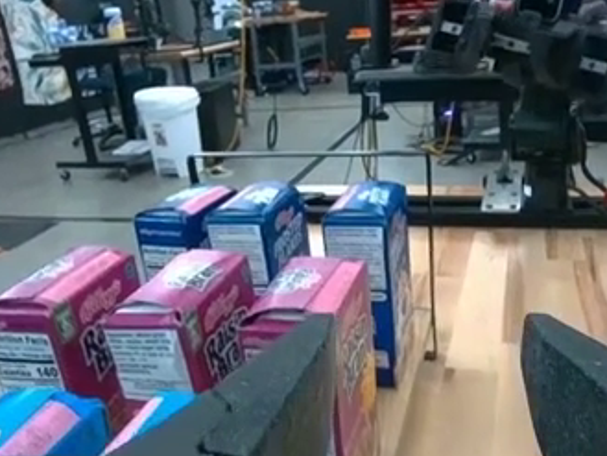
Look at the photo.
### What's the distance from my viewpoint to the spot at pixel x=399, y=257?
39.1 centimetres

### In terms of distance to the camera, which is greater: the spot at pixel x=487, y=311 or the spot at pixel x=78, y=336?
the spot at pixel x=487, y=311

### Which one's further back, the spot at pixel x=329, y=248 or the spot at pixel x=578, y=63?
the spot at pixel x=578, y=63

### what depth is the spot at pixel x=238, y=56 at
597.2 centimetres

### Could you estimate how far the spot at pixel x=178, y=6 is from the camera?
554.2 centimetres

